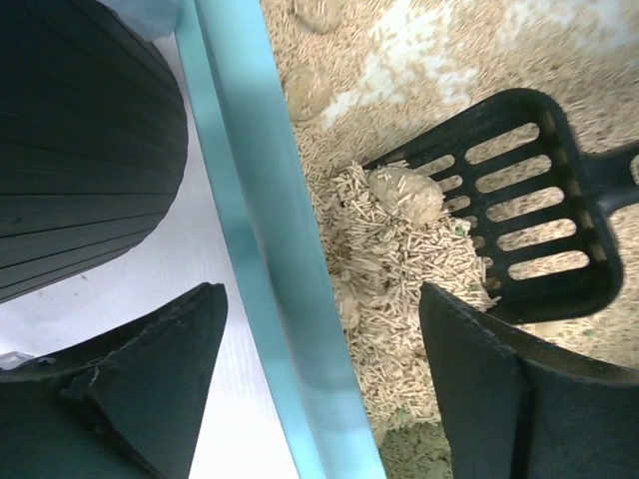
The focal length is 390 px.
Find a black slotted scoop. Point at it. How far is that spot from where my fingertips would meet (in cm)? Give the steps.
Where the fingertips would meet: pixel (320, 291), depth ≈ 14.9 cm
Black slotted scoop: pixel (595, 184), depth ≈ 15.5 cm
Ahead = object depth − fingertip depth = 15.5 − 14.9 = 0.6 cm
Right of the fingertips ≈ 11.0 cm
Down from the fingertips ≈ -4.2 cm
Total distance = √(ahead² + right² + down²) = √(0.6² + 11.0² + (-4.2)²) = 11.8 cm
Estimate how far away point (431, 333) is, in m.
0.133
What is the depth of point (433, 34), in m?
0.245
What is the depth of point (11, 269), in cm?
14.1
